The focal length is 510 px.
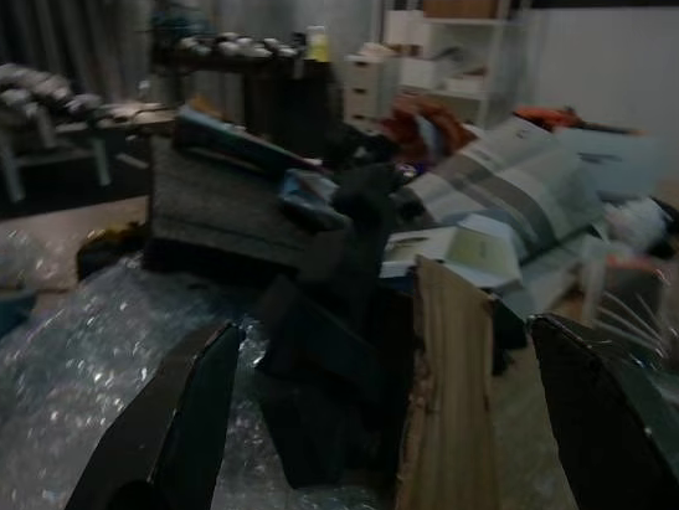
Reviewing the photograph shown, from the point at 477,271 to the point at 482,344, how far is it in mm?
83

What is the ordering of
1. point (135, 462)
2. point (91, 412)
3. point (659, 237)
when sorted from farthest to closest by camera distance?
point (659, 237) > point (91, 412) > point (135, 462)

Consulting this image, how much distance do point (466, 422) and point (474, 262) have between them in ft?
0.42

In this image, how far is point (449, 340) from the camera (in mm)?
188

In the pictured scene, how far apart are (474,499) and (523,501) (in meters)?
0.06

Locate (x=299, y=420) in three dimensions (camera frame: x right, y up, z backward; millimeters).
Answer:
(-14, -57, -172)

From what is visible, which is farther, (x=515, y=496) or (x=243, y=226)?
(x=243, y=226)

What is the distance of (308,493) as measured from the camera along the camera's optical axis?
6.47 inches

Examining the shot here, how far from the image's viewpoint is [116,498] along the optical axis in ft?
0.20

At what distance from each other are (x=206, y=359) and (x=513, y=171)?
0.42 metres

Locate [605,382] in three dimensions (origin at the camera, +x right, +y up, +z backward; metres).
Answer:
(0.042, -0.020, -0.079)

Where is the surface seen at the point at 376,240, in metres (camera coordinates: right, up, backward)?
(0.017, 0.007, -0.227)

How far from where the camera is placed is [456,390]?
0.17 metres

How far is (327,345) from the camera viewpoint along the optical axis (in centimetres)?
18.7

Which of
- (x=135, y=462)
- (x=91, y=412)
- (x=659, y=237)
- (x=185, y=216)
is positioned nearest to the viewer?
(x=135, y=462)

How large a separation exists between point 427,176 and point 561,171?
0.12 m

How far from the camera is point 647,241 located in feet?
1.38

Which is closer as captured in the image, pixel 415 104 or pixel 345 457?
pixel 345 457

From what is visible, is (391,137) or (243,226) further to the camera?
(391,137)

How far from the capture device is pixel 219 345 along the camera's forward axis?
0.09 metres

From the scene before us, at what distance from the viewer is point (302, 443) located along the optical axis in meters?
0.17

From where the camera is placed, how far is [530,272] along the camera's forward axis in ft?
1.27

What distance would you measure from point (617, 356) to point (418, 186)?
15.39 inches
